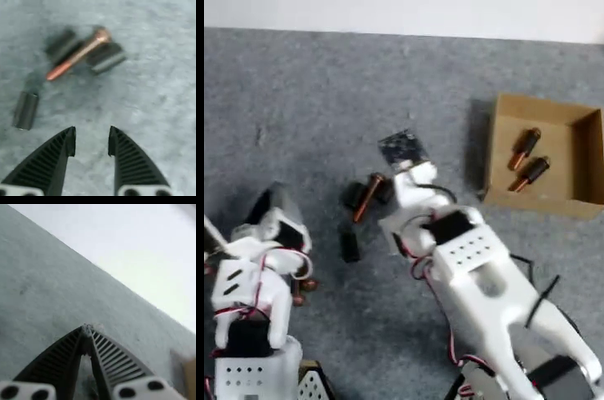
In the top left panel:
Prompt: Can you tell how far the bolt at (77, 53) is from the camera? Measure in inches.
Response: 7

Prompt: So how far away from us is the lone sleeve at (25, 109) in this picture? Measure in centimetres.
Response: 17

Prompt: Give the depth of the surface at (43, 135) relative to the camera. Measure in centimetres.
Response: 18

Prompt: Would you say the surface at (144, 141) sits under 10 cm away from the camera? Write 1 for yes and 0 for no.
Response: 0

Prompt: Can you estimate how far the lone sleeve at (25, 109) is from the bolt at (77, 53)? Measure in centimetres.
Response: 7

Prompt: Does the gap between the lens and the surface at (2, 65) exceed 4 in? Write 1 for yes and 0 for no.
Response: 1

